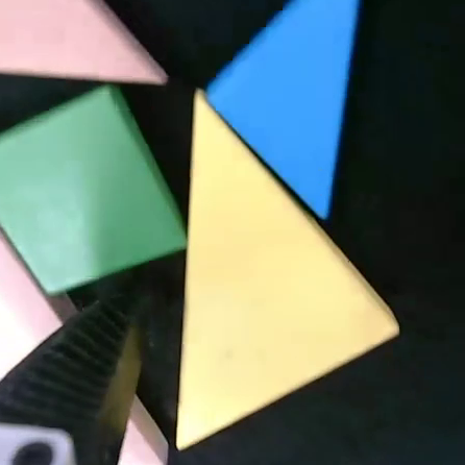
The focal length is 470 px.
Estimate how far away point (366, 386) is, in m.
0.128
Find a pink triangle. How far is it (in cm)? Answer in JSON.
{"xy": [32, 30], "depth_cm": 8.4}
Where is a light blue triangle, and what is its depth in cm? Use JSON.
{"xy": [303, 92], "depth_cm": 8.6}
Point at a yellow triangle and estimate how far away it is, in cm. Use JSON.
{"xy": [267, 301], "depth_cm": 11.2}
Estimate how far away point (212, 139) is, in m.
0.094
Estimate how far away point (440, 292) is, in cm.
11.2
